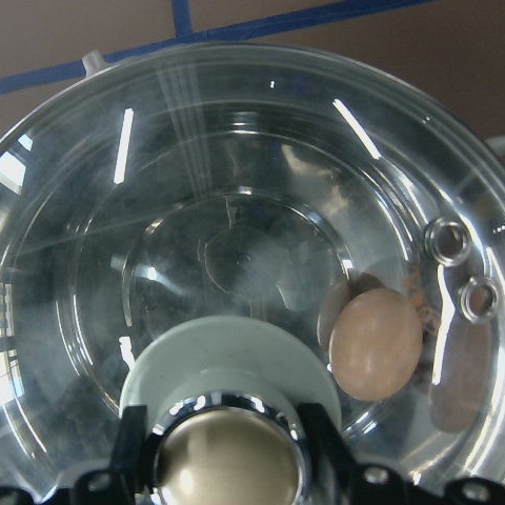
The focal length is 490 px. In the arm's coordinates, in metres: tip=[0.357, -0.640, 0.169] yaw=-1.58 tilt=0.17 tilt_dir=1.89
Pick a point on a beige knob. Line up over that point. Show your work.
Beige knob: at (223, 457)
Where the gripper would land: (222, 431)
Gap right in the picture ≈ 0.003 m
Gap up in the picture ≈ 0.009 m (as if seen from straight overhead; perspective puts the point's pixel below the landing spot)
Picture right, in the arm's axes = (cos(yaw), sin(yaw)) = (cos(-1.58), sin(-1.58)) = (-0.009, -1.000)
Picture up, in the arm's axes = (-sin(yaw), cos(yaw)) = (1.000, -0.009)
Move = gap right × picture right + gap up × picture up = 0.003 × (-0.009, -1.000) + 0.009 × (1.000, -0.009) = (0.009, -0.003) m
Target = tip + move = (0.357, -0.640) + (0.009, -0.003) = (0.366, -0.643) m
Distance to move = √(0.009² + (-0.003)²) = 0.009 m
Lined up to begin with (within 0.02 m)? 0.009 < 0.02, so yes
